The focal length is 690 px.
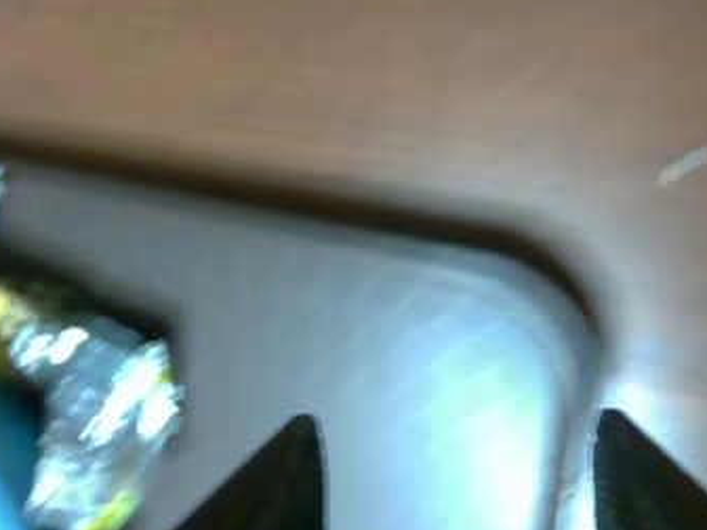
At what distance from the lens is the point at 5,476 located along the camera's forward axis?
0.319m

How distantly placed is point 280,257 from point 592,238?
0.395ft

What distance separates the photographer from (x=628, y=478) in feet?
0.240

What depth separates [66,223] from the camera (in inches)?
12.67

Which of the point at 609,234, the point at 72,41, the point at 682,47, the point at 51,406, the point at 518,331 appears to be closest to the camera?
the point at 682,47

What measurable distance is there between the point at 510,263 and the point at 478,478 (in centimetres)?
8.9

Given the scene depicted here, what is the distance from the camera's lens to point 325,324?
0.274 m

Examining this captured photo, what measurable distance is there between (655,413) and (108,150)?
0.240 meters

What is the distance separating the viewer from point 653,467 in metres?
0.072

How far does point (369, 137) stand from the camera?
243 mm

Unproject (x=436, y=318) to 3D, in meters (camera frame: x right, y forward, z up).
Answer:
(0.031, 0.251, -0.019)

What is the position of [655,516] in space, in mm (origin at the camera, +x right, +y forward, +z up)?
(30, 65, -25)

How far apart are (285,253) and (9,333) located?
0.144 m

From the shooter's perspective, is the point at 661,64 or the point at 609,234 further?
the point at 609,234

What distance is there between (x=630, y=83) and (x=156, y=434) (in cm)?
25.0

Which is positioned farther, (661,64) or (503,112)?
(503,112)

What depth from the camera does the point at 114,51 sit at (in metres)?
0.283

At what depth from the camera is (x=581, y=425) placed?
23.5 centimetres

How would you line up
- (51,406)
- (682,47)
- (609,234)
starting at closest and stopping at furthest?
(682,47), (609,234), (51,406)

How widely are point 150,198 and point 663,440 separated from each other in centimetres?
22.0

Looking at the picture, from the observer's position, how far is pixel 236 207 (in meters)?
0.276

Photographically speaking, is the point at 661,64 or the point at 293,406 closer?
the point at 661,64

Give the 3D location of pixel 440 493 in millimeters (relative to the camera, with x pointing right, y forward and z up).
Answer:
(35, 274, -90)
